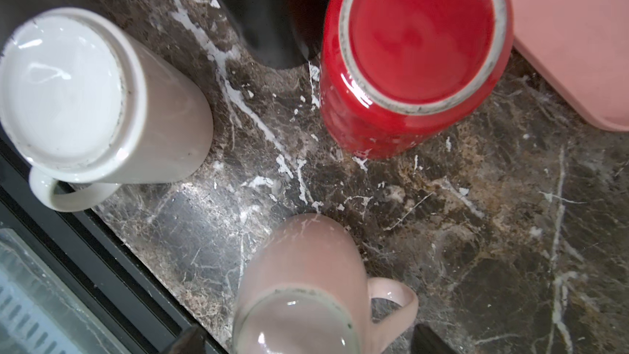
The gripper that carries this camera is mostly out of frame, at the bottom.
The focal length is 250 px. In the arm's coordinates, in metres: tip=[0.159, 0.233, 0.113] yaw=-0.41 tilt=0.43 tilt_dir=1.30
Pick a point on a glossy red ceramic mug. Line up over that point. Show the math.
Glossy red ceramic mug: pixel (417, 48)
Spot straight below the gripper: (315, 261)
Error right in the picture ≈ 0.046 m
Error up in the picture ≈ 0.113 m
Picture right, in the arm's axes = (cos(yaw), sin(yaw)) = (cos(-0.41), sin(-0.41)) = (0.917, -0.399)
Picture up, in the arm's axes = (-sin(yaw), cos(yaw)) = (0.399, 0.917)
Move = error right × picture right + error up × picture up = 0.046 × (0.917, -0.399) + 0.113 × (0.399, 0.917) = (0.087, 0.085) m
New position = tip + move = (0.159, 0.233) + (0.087, 0.085) = (0.246, 0.318) m
Distance to move = √(0.087² + 0.085²) = 0.122 m
Already lined up (within 0.02 m)? 0.122 ≥ 0.02, so no
